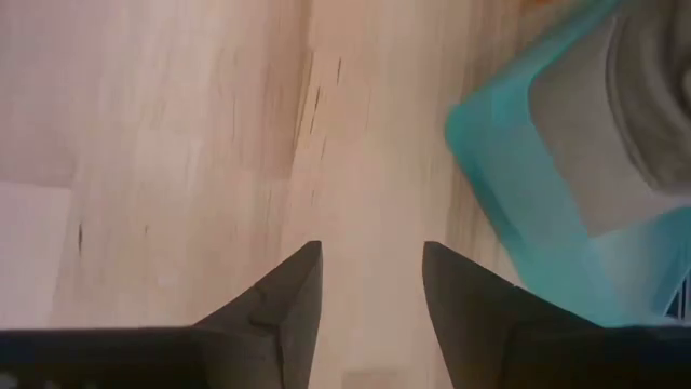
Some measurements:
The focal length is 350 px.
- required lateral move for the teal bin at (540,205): right
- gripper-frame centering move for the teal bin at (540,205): right 109 millimeters; down 24 millimeters
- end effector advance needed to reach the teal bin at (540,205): 100 millimeters
